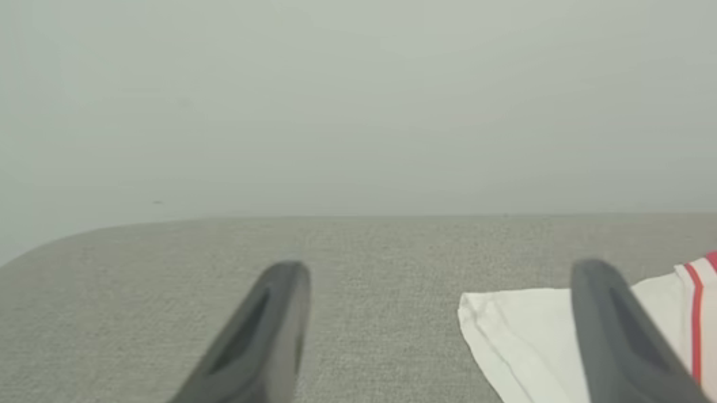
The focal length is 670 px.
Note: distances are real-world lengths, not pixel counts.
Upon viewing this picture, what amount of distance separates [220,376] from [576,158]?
610 mm

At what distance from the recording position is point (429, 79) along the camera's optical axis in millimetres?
647

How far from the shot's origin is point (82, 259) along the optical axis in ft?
1.676

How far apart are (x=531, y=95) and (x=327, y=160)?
220 millimetres

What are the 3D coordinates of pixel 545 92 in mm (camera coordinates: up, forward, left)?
(105, 626, -178)

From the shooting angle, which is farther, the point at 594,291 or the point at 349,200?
the point at 349,200

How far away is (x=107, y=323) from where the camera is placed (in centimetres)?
40.5

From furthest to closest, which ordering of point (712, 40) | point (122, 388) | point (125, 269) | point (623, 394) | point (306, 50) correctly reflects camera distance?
point (306, 50), point (712, 40), point (125, 269), point (122, 388), point (623, 394)

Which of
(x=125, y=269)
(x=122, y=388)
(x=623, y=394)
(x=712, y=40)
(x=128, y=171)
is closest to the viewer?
(x=623, y=394)

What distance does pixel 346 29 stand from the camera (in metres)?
0.646

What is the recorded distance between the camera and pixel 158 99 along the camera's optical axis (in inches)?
28.37

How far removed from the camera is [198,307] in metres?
0.406

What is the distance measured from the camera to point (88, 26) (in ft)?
2.313

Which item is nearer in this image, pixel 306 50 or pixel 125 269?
pixel 125 269

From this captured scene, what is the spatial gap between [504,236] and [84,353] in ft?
0.859

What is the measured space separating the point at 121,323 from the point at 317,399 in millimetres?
150

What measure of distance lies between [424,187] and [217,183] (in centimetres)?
22.4

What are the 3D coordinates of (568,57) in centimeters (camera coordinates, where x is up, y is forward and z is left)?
(13.6, 60.9, -19.5)

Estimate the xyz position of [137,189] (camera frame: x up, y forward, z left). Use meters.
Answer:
(0.013, 0.773, 0.240)

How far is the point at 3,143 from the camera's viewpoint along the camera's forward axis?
786 millimetres

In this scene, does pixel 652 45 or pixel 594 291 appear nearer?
pixel 594 291

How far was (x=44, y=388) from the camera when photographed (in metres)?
0.353

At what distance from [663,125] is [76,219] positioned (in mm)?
648
